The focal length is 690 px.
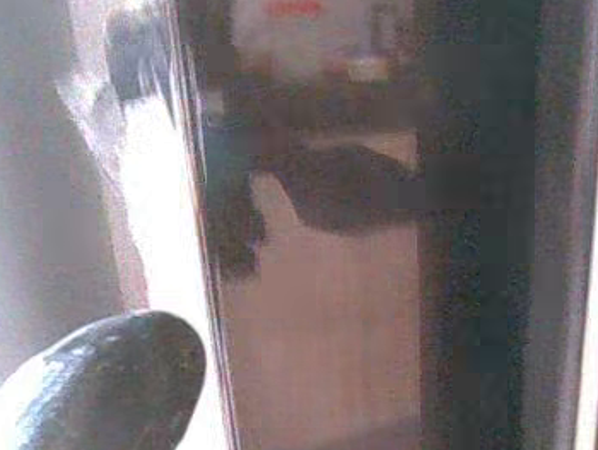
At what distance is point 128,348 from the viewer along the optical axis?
8.3cm

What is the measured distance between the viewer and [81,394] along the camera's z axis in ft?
0.234

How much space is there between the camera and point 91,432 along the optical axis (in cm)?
7.0

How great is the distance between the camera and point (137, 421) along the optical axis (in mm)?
81
